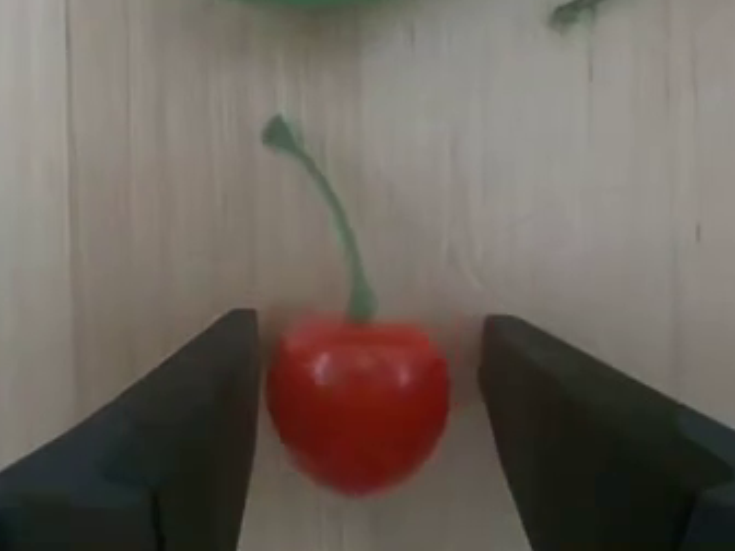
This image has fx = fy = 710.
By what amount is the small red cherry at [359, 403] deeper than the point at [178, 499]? Just about 2.9 cm.
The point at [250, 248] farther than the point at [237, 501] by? Depth difference is 2.2 cm.
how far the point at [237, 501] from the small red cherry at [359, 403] They're about 1.9 cm apart.
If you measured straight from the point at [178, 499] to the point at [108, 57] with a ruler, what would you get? The distance is about 7.4 cm.
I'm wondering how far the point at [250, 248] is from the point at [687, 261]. Just about 6.7 cm.
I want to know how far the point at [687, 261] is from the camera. The depth is 11.1 cm.
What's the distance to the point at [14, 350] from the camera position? It's 11.0 cm away.
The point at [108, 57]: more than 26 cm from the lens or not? No.
